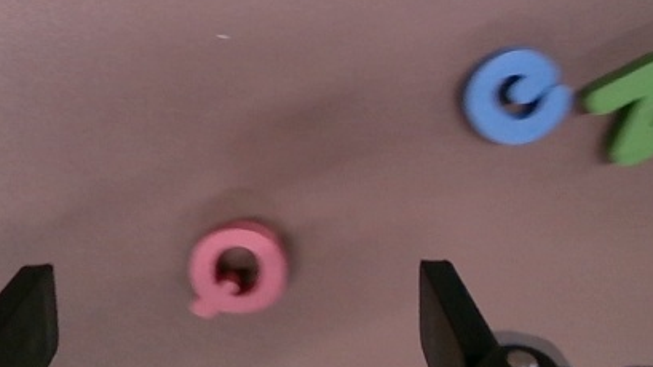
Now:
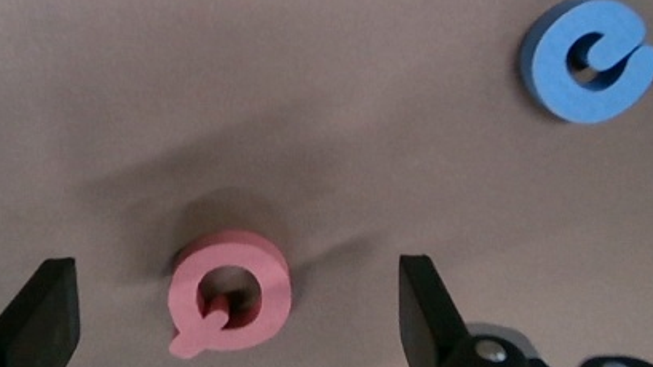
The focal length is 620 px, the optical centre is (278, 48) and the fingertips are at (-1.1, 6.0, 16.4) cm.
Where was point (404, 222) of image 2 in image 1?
[374, 218]
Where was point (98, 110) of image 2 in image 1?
[141, 127]
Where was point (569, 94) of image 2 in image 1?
[498, 122]
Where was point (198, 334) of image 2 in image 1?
[214, 299]
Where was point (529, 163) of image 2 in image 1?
[470, 174]
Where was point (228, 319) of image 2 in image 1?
[238, 288]
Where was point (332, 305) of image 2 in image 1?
[319, 280]
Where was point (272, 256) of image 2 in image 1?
[272, 241]
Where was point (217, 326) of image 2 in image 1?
[229, 293]
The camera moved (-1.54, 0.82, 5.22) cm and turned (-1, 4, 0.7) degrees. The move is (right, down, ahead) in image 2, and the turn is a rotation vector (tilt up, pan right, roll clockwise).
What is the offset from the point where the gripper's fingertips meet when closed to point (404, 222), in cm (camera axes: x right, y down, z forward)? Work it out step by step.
Same point in image 1: (374, 218)
Lens distortion: small
Without the rotation = (374, 218) rotated by (1, -4, -0.7) degrees = (332, 204)
Shift in x = 332 − 404 = -72 px
Pixels from centre = 332 − 278 = 54 px
Depth = (focal length × move right − pixels from centre × move ahead) / shift = (620 × (-1.54) − 54 × 5.22) / (-72) = (-954.8 − 281.88) / (-72) = -1236.68 / (-72) = 17.2 cm
Right of the camera = (x − centre x) × depth / focal length = (404 − 278) × 17.2 / 620 = 3.5 cm
Down from the camera = (y − centre y) × depth / focal length = (222 − 48) × 17.2 / 620 = 4.8 cm
Offset = (right, down, depth) − fingertips = (3.5, 4.8, 17.2) − (-1.1, 6.0, 16.4) = (4.6, -1.2, 0.8) cm
Would closing now pinch that exact spot? maybe
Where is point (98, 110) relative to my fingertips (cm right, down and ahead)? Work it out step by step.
Same point in image 1: (141, 127)
Lens distortion: small
Without the rotation = (141, 127) rotated by (1, -4, -0.7) degrees = (96, 119)
Shift in y = 119 − 110 = 9 px, too small to triangulate
Estimated depth ≈ 15.8 cm
Right of the camera = (x − centre x) × depth / focal length = (98 − 278) × 15.8 / 620 = -4.6 cm
Down from the camera = (y − centre y) × depth / focal length = (110 − 48) × 15.8 / 620 = 1.6 cm
Offset = (right, down, depth) − fingertips = (-4.6, 1.6, 15.8) − (-1.1, 6.0, 16.4) = (-3.5, -4.4, -0.6) cm
Would closing now pinch that exact spot? no
